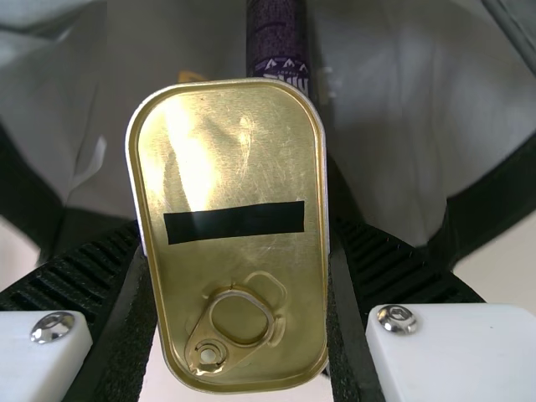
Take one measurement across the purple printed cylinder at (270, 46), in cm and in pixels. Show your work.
Actual size ≈ 5.2 cm
Opposite edges: (246, 46), (307, 46)
Apparent size = 307 − 246 = 61 px
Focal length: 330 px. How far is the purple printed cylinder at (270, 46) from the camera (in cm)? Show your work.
Distance from the camera = focal length × actual size ÷ apparent size = 330 × 5.2 ÷ 61 = 28.1 cm
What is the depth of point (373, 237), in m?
0.100
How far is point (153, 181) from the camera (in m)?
0.094
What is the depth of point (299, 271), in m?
0.099
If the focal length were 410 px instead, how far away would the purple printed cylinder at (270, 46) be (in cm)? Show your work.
Distance from the camera = focal length × actual size ÷ apparent size = 410 × 5.2 ÷ 61 = 35.0 cm
